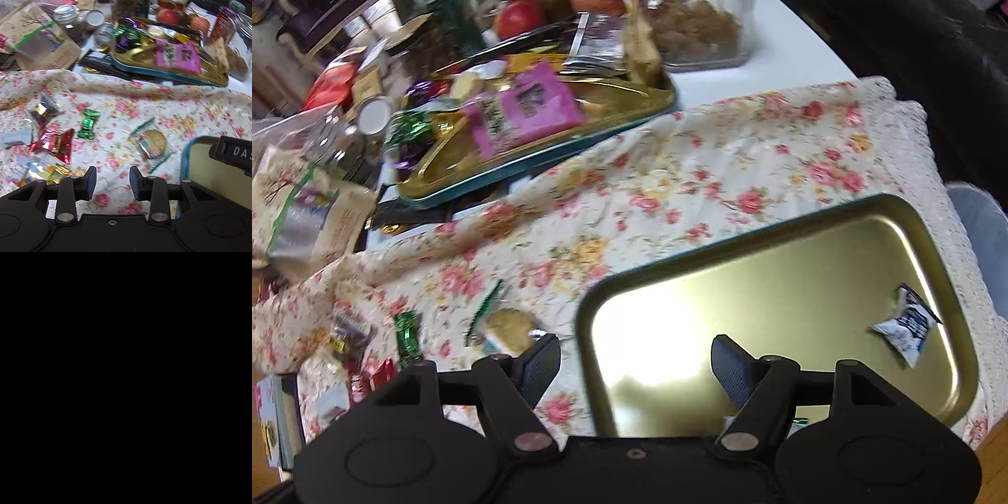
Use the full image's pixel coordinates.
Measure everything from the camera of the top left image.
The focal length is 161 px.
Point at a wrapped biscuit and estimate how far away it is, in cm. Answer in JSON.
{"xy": [151, 144], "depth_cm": 26.9}
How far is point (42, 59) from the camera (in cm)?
29.7
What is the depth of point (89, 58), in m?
0.34
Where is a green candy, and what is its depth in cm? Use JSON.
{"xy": [88, 124], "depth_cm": 29.4}
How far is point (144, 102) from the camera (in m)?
0.33
